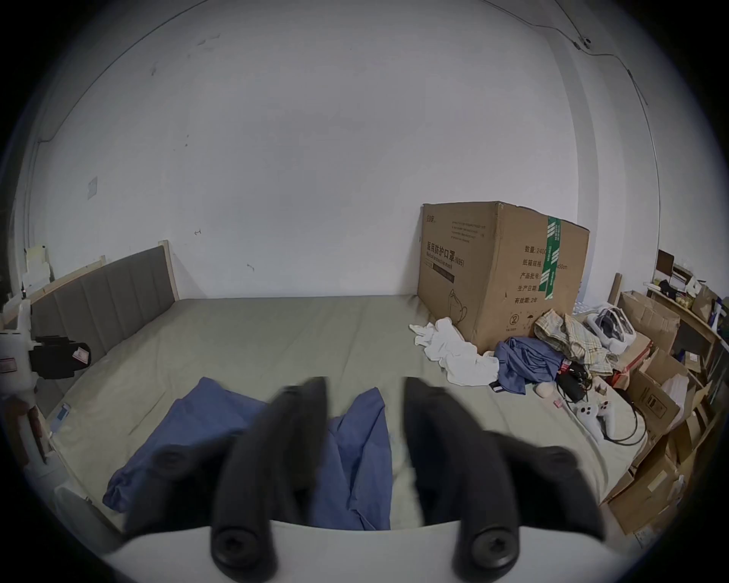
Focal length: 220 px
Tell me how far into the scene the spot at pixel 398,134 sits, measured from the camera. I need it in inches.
35.7 inches
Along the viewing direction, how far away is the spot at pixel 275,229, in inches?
40.7 inches
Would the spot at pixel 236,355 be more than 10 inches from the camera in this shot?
Yes
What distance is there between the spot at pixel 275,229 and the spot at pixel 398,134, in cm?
80.7 centimetres
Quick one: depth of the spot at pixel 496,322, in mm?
602 millimetres
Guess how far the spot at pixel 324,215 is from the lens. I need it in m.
1.034 metres
